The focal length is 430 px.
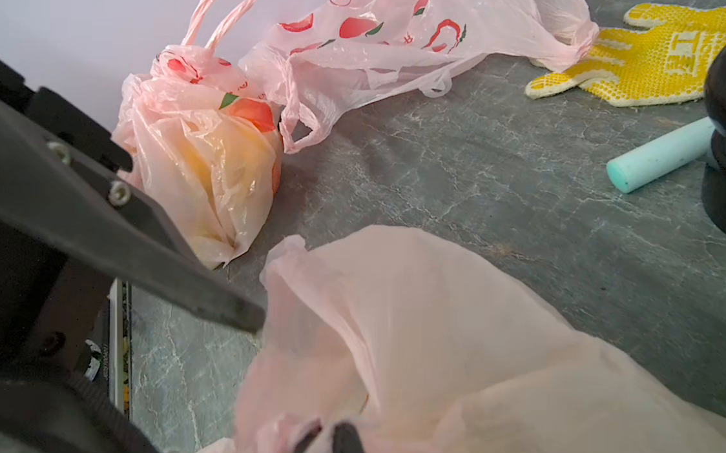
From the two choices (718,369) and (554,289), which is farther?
(554,289)

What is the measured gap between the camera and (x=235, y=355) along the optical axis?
38.3 centimetres

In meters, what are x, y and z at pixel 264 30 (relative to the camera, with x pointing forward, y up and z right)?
(0.631, 0.276, -0.151)

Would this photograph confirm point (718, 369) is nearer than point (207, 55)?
Yes

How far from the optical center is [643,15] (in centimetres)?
45.3

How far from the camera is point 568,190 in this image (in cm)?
36.4

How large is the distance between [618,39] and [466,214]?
9.11 inches

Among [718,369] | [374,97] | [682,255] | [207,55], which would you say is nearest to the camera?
[718,369]

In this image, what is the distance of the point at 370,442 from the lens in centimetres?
11.9

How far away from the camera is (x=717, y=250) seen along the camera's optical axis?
0.30 m

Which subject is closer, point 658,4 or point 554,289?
point 554,289

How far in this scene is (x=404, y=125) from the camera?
1.620 feet

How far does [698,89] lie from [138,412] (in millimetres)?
537

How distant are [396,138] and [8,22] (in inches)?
19.06

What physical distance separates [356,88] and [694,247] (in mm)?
324

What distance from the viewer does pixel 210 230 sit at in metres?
0.44

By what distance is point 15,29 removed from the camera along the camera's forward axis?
18.98 inches

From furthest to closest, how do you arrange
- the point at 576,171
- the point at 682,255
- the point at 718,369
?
the point at 576,171 → the point at 682,255 → the point at 718,369

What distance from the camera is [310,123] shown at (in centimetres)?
45.4

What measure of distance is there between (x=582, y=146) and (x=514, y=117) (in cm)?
7.3

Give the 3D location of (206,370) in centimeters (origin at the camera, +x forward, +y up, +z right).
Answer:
(38.5, -12.1, -14.3)

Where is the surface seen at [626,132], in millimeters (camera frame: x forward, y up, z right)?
(379, 73, 215)

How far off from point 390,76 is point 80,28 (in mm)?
403
